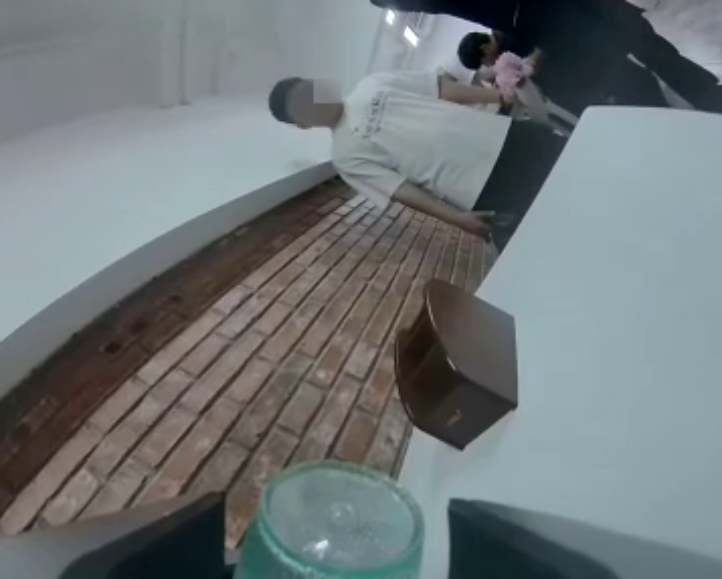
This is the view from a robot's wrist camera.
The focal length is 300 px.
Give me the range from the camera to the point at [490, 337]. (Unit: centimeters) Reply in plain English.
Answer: Along the camera's viewing axis, the point at [490, 337] is 32.2 centimeters out.
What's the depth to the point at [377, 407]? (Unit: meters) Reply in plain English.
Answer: From the viewpoint of this photo, the point at [377, 407] is 0.575 meters away.
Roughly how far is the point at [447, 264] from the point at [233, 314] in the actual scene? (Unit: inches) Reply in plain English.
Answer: A straight line from the point at [447, 264] to the point at [233, 314] would be 32.0 inches long.
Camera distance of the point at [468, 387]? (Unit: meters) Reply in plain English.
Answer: The point at [468, 387] has a depth from the camera of 0.265 meters.
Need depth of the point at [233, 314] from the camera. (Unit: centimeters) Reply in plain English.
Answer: Seen from the camera, the point at [233, 314] lies at a depth of 66.8 centimeters.
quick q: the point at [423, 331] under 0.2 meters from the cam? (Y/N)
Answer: N.
